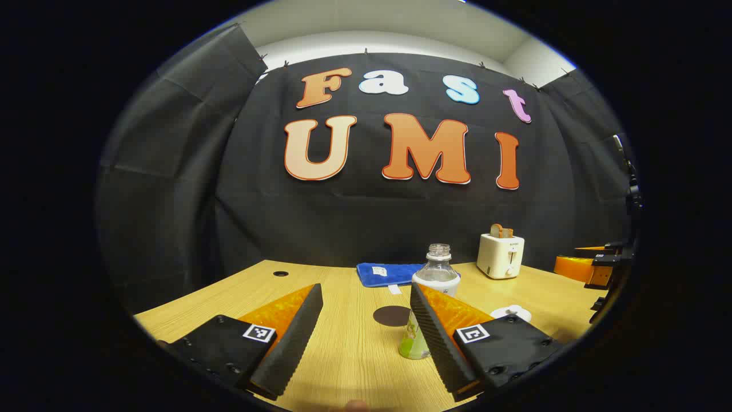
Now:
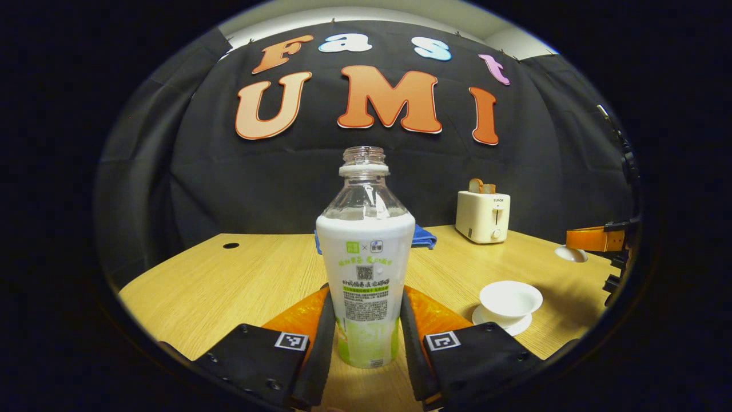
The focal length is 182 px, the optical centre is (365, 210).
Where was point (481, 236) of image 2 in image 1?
[497, 272]
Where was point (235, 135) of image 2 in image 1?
[284, 172]
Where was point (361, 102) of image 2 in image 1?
[402, 153]
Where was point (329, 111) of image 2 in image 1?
[373, 158]
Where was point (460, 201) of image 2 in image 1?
[481, 243]
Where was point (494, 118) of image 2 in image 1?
[516, 162]
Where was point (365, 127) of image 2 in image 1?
[405, 179]
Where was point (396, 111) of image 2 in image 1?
[432, 164]
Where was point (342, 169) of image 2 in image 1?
[429, 258]
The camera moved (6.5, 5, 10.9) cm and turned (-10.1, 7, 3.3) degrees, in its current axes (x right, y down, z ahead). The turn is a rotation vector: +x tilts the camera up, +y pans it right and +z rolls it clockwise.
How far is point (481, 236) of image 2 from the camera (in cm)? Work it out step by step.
Same point in image 1: (497, 272)
Lens distortion: too large to triangulate
Depth ≈ 49.6 cm
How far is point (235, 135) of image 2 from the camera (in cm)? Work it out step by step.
Same point in image 1: (284, 172)
Lens distortion: too large to triangulate
Depth ≈ 51.7 cm
